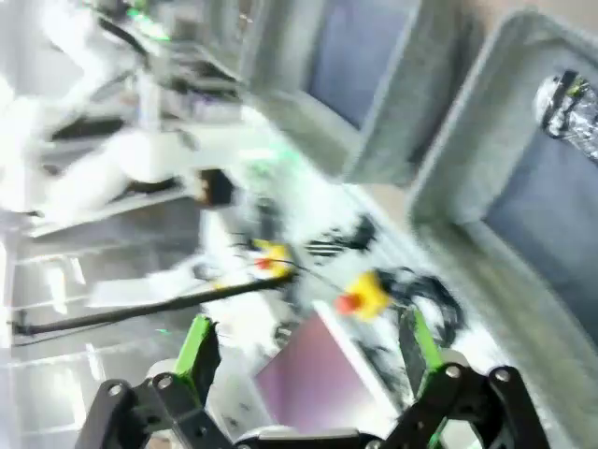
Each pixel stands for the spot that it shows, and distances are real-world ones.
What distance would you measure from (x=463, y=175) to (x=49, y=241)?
396.8 centimetres

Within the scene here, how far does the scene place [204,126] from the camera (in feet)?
2.771

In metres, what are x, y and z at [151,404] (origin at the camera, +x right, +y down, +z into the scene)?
(-0.049, 0.058, 0.095)

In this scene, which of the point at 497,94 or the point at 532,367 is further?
the point at 497,94

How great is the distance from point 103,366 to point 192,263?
2.005 metres

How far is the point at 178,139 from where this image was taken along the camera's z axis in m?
0.780

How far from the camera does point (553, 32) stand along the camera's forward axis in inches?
6.32

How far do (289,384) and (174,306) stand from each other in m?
0.442

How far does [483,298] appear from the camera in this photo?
0.797 ft

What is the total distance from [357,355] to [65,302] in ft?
10.636

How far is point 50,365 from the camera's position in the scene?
7.376 feet

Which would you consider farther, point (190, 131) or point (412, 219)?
point (190, 131)

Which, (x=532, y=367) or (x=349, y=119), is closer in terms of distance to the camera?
(x=532, y=367)

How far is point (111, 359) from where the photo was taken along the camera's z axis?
243.9cm

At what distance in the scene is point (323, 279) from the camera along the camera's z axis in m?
0.804

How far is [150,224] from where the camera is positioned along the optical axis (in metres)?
3.556

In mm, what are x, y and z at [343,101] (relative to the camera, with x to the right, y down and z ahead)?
(62, -178, 444)

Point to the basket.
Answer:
[467, 159]
